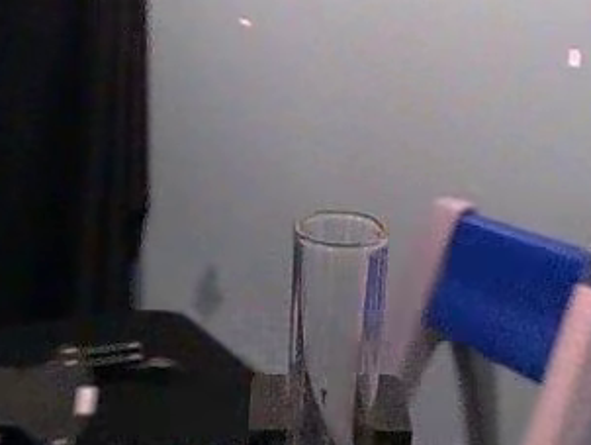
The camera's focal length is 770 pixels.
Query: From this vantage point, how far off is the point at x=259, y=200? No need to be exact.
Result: 84 cm
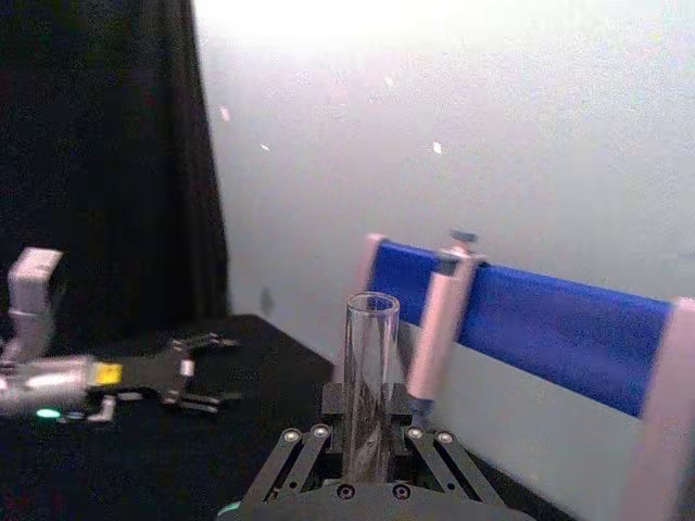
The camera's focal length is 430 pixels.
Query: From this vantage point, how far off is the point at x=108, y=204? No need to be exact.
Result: 95 cm
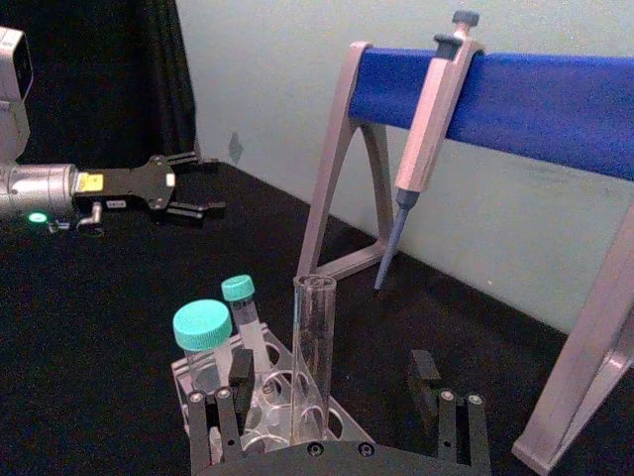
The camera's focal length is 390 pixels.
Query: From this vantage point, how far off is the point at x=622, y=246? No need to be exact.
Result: 23 cm
